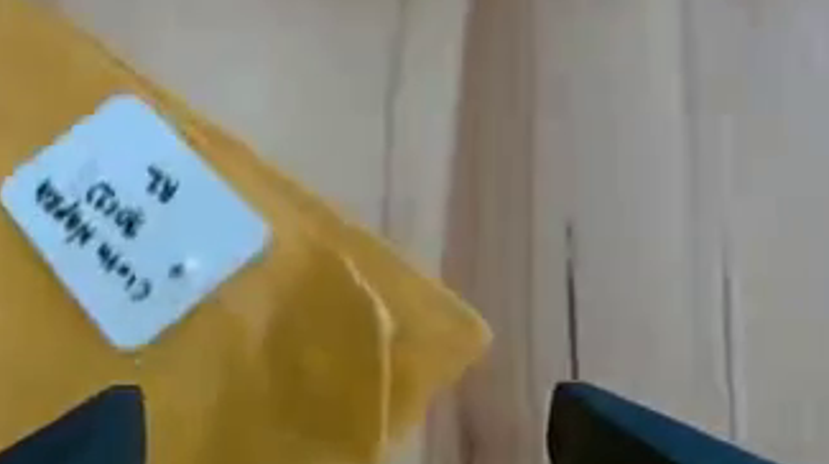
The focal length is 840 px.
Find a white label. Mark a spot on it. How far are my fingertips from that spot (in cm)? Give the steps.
Where the fingertips would meet: at (377, 431), depth ≈ 10.9 cm
White label: at (131, 215), depth ≈ 17.4 cm
Ahead = object depth − fingertip depth = 17.4 − 10.9 = 6.5 cm
Right of the fingertips ≈ -4.5 cm
Down from the fingertips ≈ -3.4 cm
Straight-line distance = √(ahead² + right² + down²) = √(6.5² + (-4.5)² + (-3.4)²) = 8.6 cm
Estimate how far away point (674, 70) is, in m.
0.186
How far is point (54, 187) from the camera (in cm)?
17.8
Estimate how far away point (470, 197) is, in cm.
17.4
